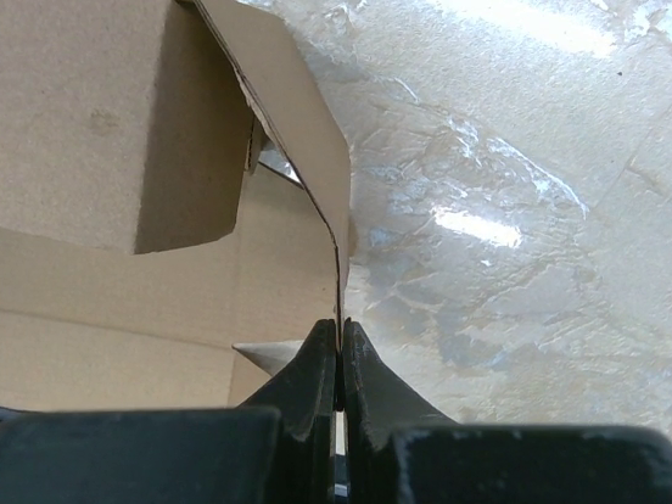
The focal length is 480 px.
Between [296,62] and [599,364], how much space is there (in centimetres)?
18.7

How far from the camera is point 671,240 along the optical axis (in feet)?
0.63

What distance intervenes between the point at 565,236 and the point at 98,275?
0.20 m

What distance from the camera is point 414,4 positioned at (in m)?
0.17

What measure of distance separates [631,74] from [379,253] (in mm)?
113

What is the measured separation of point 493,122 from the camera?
0.589 ft

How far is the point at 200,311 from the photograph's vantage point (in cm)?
21.7

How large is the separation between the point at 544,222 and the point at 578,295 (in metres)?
0.04

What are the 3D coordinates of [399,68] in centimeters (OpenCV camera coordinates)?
(2.3, -6.6, 17.5)

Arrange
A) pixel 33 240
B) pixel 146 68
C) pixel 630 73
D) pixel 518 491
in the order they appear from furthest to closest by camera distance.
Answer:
pixel 33 240 → pixel 630 73 → pixel 146 68 → pixel 518 491

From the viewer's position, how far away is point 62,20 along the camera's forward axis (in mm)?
85

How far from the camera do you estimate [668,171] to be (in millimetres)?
182

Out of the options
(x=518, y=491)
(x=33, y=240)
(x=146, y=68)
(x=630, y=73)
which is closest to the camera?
(x=518, y=491)

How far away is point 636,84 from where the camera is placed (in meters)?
0.17

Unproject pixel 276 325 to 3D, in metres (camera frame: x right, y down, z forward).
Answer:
(-0.027, 0.034, 0.219)

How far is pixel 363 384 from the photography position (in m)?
0.09

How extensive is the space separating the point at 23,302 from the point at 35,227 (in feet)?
0.51

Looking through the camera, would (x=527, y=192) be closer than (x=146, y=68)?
No

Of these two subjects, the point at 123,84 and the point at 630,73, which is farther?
the point at 630,73

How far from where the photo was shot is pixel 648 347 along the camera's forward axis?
213 millimetres

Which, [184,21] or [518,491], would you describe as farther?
[184,21]

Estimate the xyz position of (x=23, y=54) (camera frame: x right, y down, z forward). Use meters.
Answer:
(-0.055, -0.035, 0.086)

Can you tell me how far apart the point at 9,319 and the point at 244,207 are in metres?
0.13
